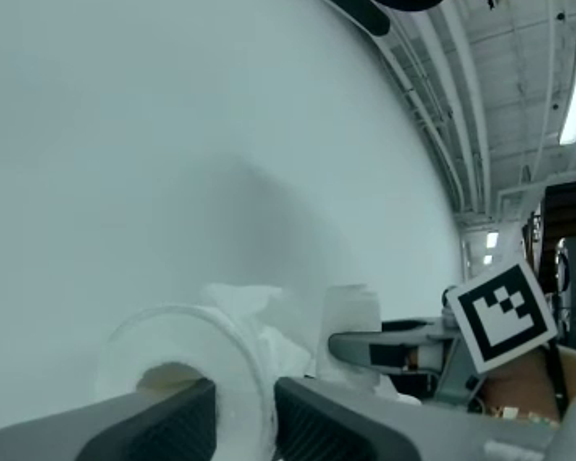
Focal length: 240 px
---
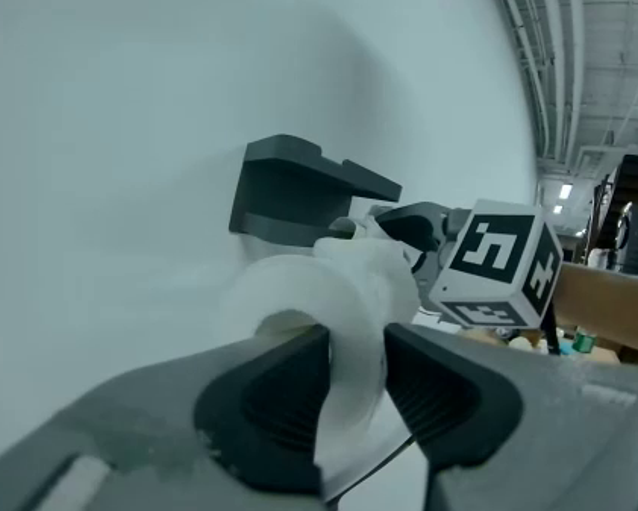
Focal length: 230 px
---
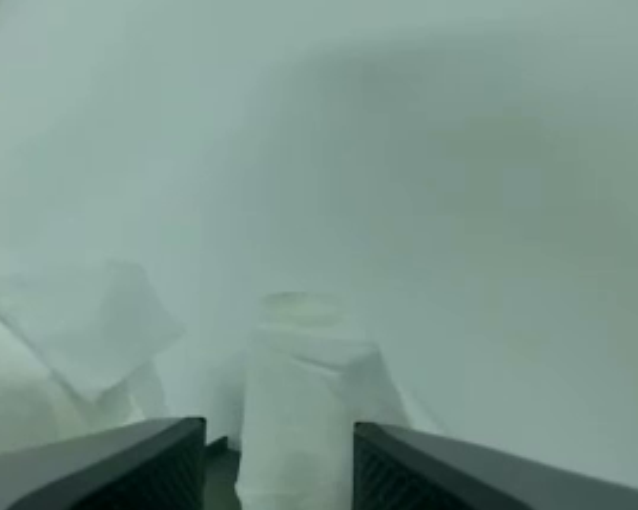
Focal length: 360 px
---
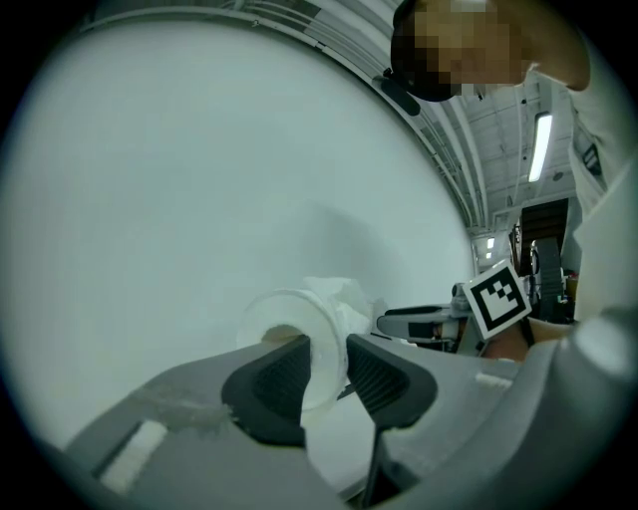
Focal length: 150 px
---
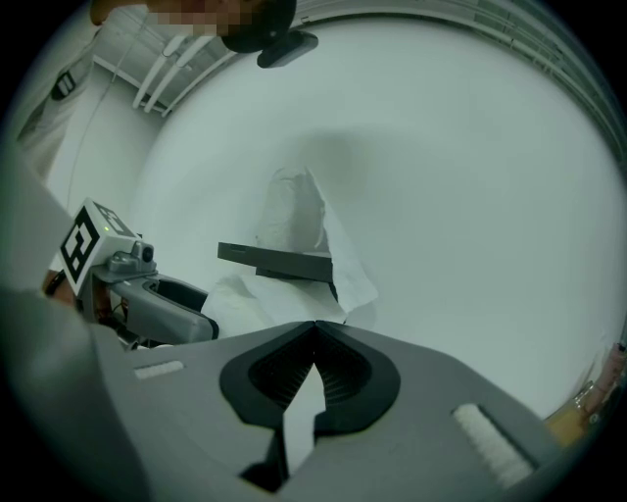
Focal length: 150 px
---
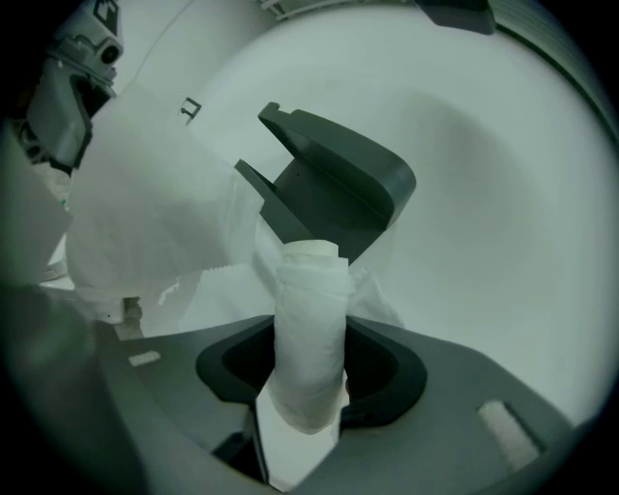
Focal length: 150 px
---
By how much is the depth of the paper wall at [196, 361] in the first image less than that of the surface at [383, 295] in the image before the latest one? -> 9 centimeters
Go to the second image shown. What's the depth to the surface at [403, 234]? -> About 26 centimeters
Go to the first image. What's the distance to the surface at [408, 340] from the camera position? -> About 18 centimeters
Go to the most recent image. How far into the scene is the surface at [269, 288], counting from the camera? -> About 21 centimeters
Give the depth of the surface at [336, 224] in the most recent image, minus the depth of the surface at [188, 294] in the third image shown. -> -7 centimeters
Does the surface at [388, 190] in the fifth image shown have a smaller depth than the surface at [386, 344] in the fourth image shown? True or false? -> False
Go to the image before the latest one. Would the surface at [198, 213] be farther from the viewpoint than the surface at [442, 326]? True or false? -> True
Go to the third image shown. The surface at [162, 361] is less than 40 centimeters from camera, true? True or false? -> True
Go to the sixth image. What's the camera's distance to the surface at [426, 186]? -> About 12 centimeters
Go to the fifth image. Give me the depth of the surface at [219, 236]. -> About 28 centimeters
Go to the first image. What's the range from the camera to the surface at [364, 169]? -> About 69 centimeters
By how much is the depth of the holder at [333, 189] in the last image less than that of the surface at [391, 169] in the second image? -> 19 centimeters
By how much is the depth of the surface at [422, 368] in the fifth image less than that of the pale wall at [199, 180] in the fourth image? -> 14 centimeters
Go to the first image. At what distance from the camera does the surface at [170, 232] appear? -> About 23 centimeters
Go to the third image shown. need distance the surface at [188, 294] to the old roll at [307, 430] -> About 14 centimeters
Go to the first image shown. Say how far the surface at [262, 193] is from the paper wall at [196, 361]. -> About 28 centimeters
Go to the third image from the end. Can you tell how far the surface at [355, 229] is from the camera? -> About 37 centimeters
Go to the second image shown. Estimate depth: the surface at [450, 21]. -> About 34 centimeters
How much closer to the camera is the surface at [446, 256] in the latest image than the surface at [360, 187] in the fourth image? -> 30 centimeters
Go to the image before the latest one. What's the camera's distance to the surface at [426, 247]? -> About 17 centimeters
